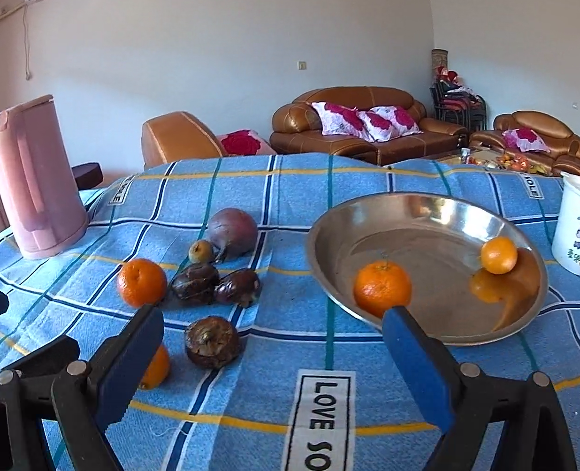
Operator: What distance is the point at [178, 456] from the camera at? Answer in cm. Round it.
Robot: 12 cm
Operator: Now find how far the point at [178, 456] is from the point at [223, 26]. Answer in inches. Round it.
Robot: 110 in
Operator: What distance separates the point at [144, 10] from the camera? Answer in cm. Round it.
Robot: 161 cm
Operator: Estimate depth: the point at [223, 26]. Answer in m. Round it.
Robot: 2.02 m
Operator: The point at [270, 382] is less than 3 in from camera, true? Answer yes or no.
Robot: no
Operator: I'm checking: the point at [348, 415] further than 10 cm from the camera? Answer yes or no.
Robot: yes
